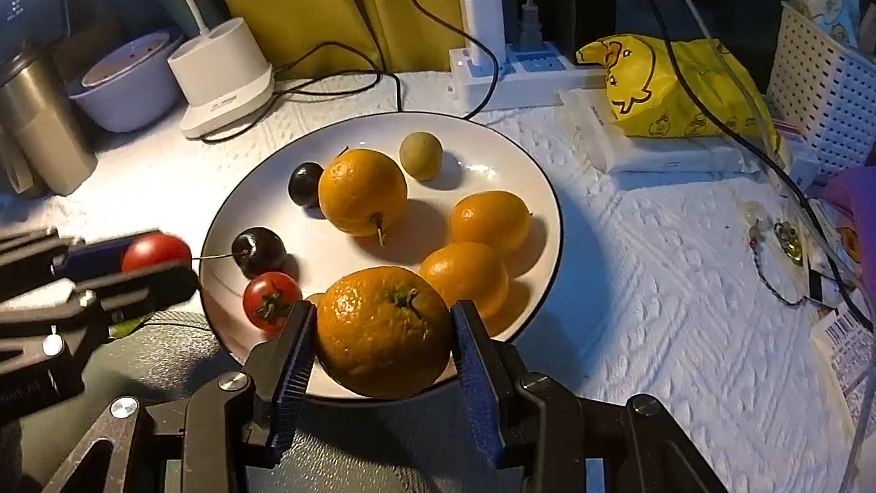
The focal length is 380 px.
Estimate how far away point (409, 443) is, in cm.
12.8
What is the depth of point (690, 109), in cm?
16.3
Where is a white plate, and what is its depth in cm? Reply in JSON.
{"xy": [479, 158], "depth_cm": 21.2}
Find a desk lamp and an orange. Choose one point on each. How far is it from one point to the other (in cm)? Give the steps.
Desk lamp: pixel (225, 77), depth ~ 33.9 cm
Orange: pixel (382, 325), depth ~ 10.3 cm
Difference in the image plane ~ 22.5 cm
Depth difference = 33.9 - 10.3 = 23.6 cm
Distance = sqrt(difference in the image plane**2 + depth difference**2) = sqrt(22.5**2 + 23.6**2) = 32.6 cm
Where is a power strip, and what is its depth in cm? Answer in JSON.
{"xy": [530, 77], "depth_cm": 25.6}
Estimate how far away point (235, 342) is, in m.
0.146
